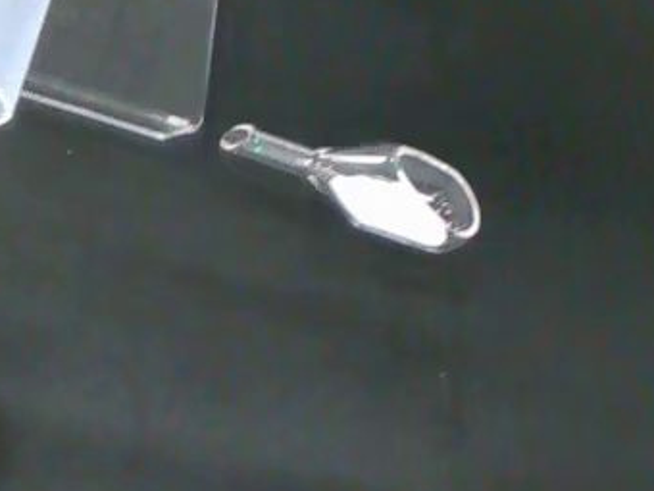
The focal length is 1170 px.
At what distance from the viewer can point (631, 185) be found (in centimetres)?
55.0

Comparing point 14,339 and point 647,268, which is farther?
point 647,268

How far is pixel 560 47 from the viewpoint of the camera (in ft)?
1.927

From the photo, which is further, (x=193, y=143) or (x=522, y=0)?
(x=522, y=0)

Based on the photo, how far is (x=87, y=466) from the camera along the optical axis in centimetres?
36.1

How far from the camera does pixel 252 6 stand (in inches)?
20.18

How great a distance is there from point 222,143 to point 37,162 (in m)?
0.074

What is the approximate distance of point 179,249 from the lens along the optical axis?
0.424m

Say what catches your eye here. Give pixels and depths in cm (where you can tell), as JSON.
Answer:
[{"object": "funnel stem", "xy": [8, 8]}, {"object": "scoop", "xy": [379, 195], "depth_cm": 46.6}]

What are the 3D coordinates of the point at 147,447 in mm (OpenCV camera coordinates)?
(-58, 65, 374)

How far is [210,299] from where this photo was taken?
16.43 inches

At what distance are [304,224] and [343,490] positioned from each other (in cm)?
11.0

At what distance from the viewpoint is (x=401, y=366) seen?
436 mm

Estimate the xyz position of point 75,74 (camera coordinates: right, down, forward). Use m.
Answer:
(-0.096, -0.066, 0.449)

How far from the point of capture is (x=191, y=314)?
410 millimetres

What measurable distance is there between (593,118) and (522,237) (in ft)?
0.313

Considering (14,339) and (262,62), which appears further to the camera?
(262,62)

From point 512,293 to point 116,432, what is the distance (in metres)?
0.184
